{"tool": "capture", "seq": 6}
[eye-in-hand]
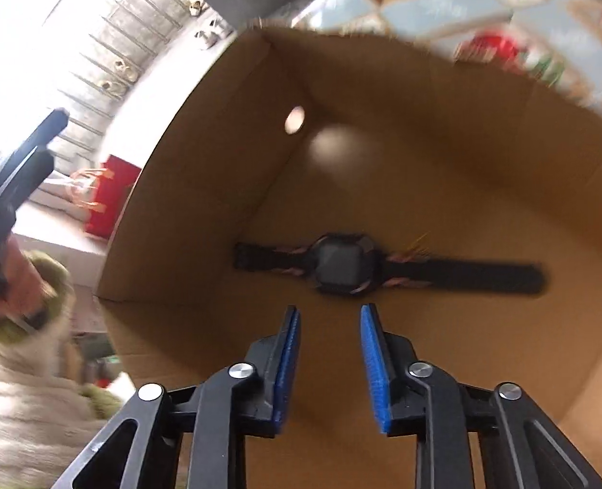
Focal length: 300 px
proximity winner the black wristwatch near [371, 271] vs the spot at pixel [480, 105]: the spot at pixel [480, 105]
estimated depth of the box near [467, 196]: 14.1 centimetres
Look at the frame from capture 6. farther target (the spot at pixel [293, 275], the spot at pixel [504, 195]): the spot at pixel [293, 275]
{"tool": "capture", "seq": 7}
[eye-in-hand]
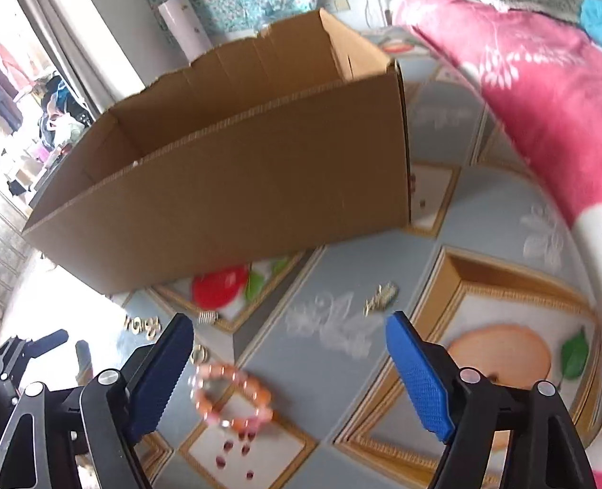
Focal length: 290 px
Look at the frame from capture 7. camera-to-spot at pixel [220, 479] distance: 12.4 centimetres
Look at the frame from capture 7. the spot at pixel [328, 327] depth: 16.4 centimetres
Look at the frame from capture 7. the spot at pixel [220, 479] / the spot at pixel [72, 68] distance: 195.6 centimetres
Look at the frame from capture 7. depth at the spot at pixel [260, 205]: 16.0 centimetres
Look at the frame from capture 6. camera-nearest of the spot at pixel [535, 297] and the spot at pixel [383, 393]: the spot at pixel [383, 393]
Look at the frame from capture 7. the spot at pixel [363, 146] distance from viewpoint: 13.3 centimetres
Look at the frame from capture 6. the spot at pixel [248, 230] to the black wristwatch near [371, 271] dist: 9.4 centimetres
